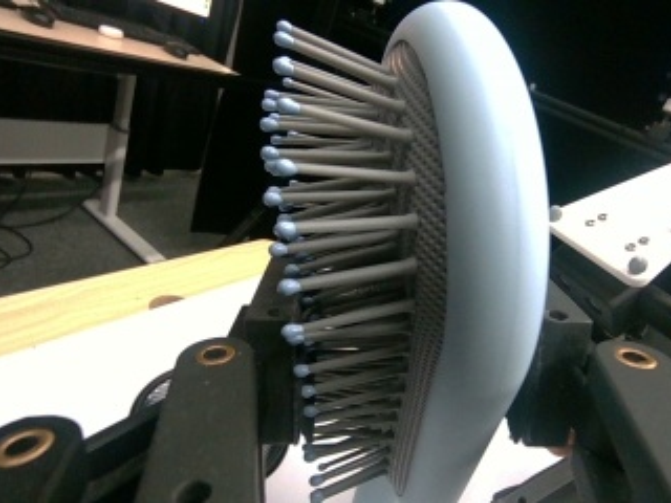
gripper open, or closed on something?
It's closed on a hairbrush, with a jaw on each side of it.
How far away from the viewer does the grey bristles seen at (353, 260) sit? No need to be exact. Write numbers in words.
three inches
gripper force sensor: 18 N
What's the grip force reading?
18 N
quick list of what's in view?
Hairbrush, black gripper, white work surface, desk, keyboard, mouse, cables
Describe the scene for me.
A black gripper is holding a light blue hairbrush with grey, blue-tipped bristles facing left. Below it is a white surface with a wooden edge. Behind that there's a desk with a keyboard and mouse on it, cables on the floor and a dark background.
